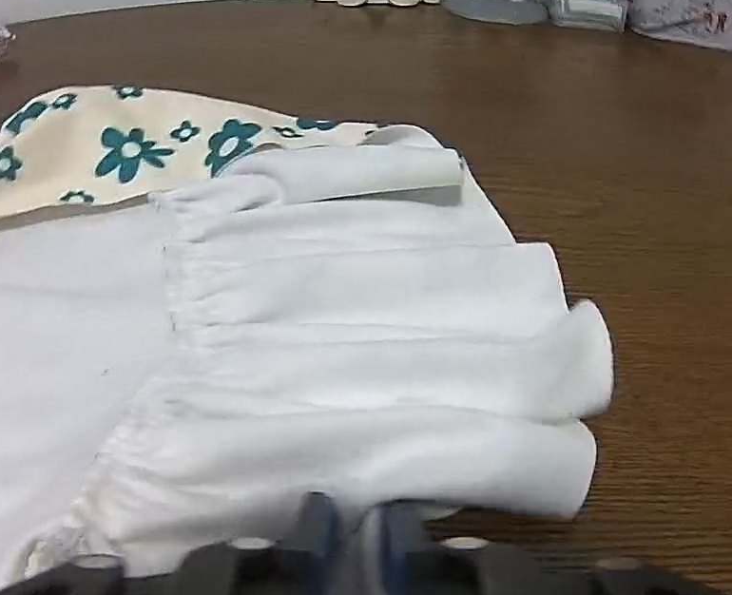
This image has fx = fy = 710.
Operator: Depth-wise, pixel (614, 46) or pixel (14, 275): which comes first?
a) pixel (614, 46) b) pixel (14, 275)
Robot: b)
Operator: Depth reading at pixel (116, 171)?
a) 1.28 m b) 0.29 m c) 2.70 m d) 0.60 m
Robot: b)
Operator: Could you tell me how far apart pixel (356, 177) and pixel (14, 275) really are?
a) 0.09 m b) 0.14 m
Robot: b)
